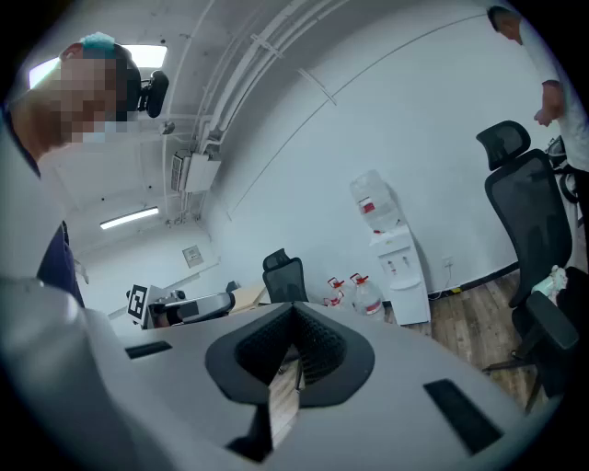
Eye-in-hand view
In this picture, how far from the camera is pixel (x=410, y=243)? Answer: Maybe 769 millimeters.
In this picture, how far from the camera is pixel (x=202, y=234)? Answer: Maybe 3829 millimeters.
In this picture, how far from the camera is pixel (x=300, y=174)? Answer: Maybe 1462 millimeters.
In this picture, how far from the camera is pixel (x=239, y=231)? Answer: Maybe 2632 millimeters.
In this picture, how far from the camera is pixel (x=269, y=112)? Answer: Maybe 1419 millimeters.
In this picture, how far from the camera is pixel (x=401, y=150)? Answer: Maybe 829 millimeters.
